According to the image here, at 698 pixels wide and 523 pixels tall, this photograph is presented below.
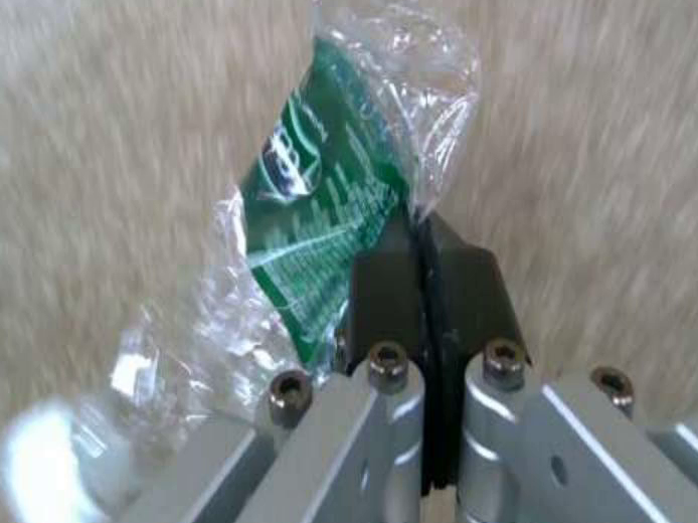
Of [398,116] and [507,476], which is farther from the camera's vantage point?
[398,116]

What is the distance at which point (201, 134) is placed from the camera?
8.76 inches

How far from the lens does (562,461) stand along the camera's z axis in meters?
0.078

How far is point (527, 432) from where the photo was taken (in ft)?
0.282

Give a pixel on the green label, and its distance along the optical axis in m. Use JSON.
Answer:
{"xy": [330, 180], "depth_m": 0.147}

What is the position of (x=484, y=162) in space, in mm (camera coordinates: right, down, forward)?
(54, -30, 192)

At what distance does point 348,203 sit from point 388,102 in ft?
0.084

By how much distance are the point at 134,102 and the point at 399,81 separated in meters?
0.153

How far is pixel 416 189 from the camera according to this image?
13.8cm

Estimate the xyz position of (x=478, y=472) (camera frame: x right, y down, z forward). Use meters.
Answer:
(0.025, 0.031, 0.094)

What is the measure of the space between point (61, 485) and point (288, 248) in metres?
0.111

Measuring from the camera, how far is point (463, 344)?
99mm

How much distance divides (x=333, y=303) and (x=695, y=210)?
0.135 m

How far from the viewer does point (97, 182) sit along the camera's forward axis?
0.225 metres

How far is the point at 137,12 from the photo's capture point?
0.257 metres

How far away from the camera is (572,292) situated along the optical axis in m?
0.169

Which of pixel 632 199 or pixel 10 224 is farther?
pixel 10 224

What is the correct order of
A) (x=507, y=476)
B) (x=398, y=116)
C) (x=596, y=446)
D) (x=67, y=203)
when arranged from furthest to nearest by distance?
(x=67, y=203) → (x=398, y=116) → (x=507, y=476) → (x=596, y=446)
